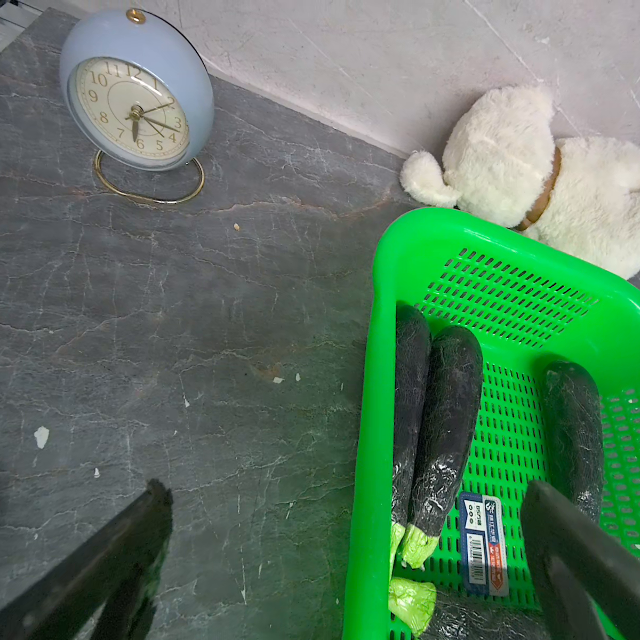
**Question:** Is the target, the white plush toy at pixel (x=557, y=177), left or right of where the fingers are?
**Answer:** It's right for the white plush toy at pixel (x=557, y=177).

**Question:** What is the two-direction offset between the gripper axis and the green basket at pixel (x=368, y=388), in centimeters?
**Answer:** To center the green basket at pixel (x=368, y=388) on the tool axis, the gripper moves 1.0cm to the right and 2.1cm down.

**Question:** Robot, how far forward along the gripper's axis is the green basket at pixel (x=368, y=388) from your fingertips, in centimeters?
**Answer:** Roughly 7.2cm.

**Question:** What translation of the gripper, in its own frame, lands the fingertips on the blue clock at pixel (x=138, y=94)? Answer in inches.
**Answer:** In gripper coordinates, the offset from the fingertips to the blue clock at pixel (x=138, y=94) is 5.2in to the left, 3.8in up and 7.7in forward.

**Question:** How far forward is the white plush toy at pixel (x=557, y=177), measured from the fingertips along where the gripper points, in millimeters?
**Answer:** Something like 309mm.

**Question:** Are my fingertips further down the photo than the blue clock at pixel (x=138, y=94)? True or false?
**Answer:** True.

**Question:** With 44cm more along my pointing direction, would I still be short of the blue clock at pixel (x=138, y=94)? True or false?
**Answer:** false

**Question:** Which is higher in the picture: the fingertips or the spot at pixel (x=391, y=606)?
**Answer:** The fingertips are higher in the picture.

